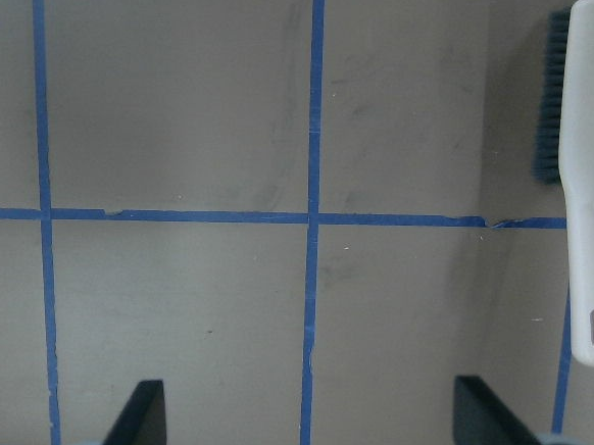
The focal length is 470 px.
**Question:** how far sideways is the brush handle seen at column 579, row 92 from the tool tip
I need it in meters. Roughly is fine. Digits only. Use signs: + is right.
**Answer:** 0.22

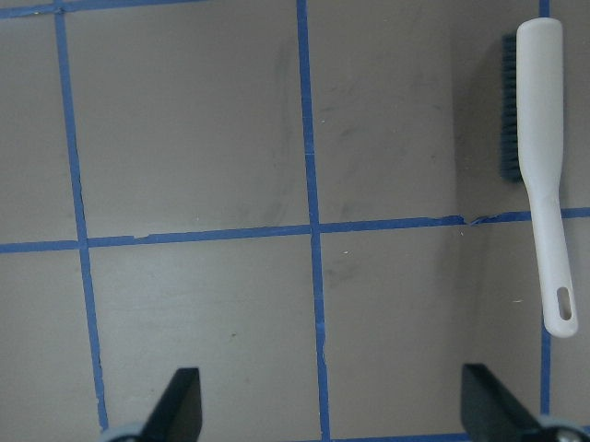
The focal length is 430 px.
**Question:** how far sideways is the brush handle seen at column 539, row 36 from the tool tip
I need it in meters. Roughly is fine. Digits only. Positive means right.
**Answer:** 0.20

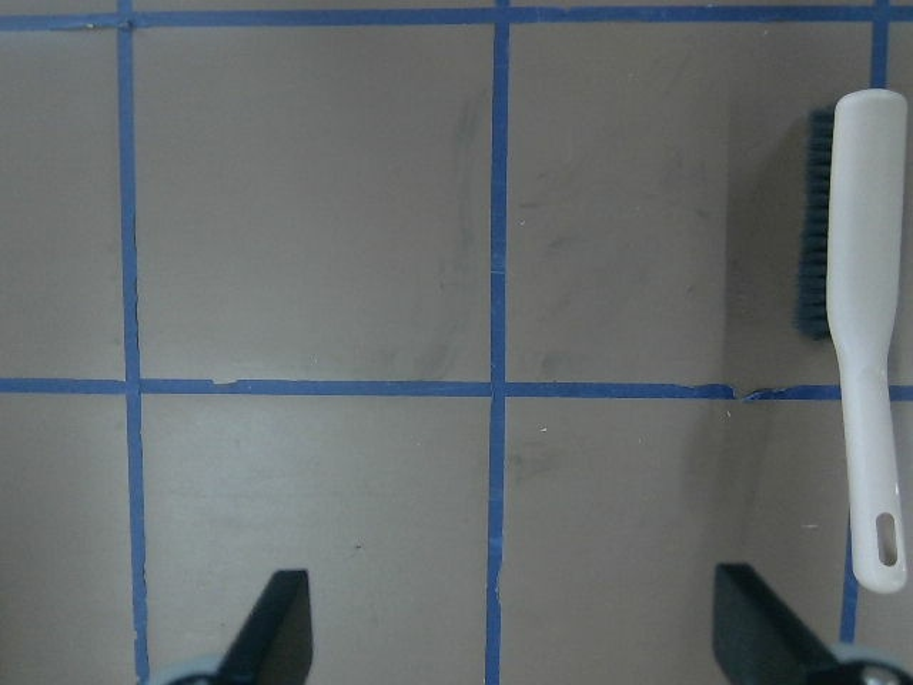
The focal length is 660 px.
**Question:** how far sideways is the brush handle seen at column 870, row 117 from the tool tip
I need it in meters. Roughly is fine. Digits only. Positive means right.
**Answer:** 0.22

